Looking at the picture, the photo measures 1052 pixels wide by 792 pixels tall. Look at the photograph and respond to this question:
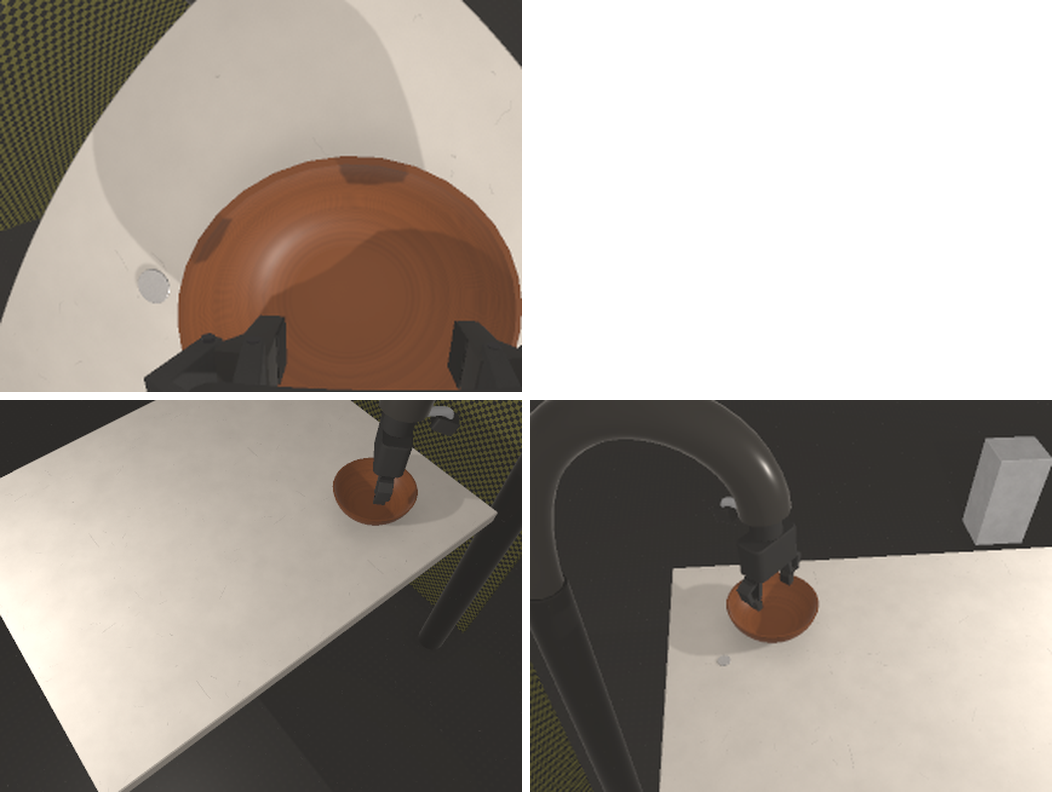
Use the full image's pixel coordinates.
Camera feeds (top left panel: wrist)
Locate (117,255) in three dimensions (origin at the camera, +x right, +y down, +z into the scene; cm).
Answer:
(-8.8, 3.2, 21.4)

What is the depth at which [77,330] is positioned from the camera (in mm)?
229

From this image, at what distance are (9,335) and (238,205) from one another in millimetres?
246

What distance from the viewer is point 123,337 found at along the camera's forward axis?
22.1 cm

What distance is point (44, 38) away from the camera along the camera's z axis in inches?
19.24

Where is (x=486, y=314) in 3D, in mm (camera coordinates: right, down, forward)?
(105, 53, 146)

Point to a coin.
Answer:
[153,287]

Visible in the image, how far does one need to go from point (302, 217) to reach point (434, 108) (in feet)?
0.28

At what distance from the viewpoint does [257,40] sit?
0.604 feet

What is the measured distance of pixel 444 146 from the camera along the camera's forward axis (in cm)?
17.2

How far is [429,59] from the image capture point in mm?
168

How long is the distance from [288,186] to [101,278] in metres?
0.14

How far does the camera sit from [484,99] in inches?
6.48

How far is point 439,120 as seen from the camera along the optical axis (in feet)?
0.56

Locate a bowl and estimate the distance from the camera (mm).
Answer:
(353,273), 184 mm
